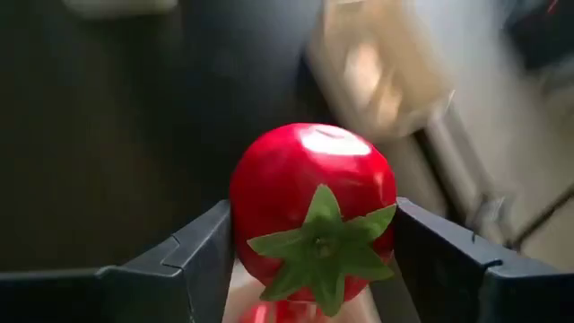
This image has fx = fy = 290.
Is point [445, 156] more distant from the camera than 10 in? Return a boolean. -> true
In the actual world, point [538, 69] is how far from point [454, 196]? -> 256.5 cm
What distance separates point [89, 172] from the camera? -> 29.2 cm
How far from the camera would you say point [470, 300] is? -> 6.5 cm
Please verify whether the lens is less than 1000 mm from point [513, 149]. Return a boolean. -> false
